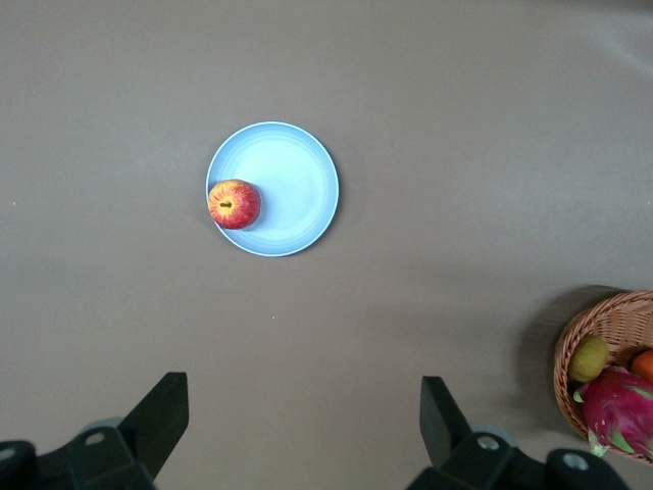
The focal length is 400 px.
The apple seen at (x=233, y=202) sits 22 inches from the camera.
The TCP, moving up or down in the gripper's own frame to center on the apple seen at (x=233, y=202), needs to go 4 inches up.
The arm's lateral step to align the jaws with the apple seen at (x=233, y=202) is 5 inches left.
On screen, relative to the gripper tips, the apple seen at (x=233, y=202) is higher.
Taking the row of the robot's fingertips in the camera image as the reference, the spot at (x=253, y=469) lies below it.
